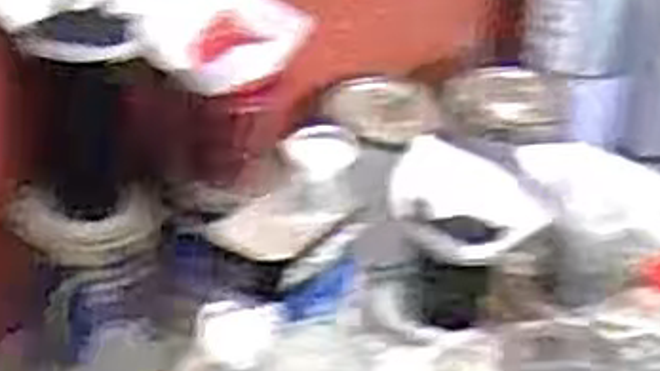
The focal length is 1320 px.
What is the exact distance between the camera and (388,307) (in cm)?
105.0

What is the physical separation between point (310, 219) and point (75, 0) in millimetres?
222

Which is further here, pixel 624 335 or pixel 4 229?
pixel 624 335

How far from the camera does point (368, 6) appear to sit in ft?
3.664

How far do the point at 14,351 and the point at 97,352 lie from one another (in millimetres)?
67

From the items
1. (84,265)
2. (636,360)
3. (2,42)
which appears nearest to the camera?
(2,42)

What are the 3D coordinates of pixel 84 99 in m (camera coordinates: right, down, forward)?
(-0.177, -0.062, 0.941)

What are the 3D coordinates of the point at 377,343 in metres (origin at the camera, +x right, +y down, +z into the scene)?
(0.037, 0.123, 1.029)

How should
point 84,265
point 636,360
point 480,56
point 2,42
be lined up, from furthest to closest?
1. point 480,56
2. point 636,360
3. point 84,265
4. point 2,42

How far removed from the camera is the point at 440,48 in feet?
3.907

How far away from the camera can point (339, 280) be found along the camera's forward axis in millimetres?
919

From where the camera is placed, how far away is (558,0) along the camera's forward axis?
3.782 ft

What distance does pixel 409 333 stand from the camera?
104.5 centimetres

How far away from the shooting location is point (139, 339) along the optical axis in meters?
1.010

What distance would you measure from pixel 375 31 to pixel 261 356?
45.6 centimetres

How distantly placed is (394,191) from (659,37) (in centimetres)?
34.1

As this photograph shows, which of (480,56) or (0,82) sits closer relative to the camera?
(0,82)

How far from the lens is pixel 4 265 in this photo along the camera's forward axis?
3.106 feet

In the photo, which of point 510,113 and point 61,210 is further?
point 510,113

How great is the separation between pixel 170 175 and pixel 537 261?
0.352m

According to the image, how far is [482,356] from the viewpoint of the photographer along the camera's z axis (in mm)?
1055

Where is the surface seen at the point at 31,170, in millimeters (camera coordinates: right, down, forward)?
(-215, -11, 938)

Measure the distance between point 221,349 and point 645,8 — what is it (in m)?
0.656
